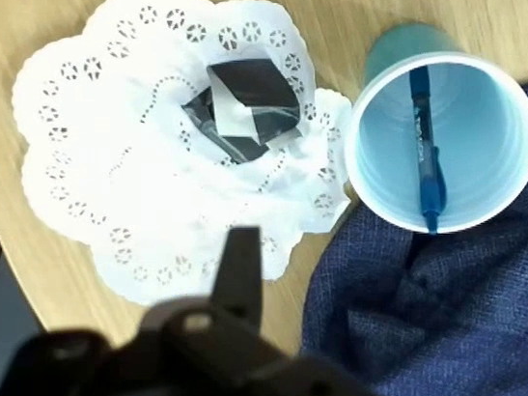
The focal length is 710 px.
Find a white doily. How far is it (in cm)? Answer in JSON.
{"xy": [137, 188], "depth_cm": 47.2}
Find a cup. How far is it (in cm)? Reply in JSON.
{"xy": [485, 121], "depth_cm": 40.6}
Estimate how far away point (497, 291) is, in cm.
45.6
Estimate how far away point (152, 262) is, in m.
0.494
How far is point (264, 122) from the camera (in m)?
0.429
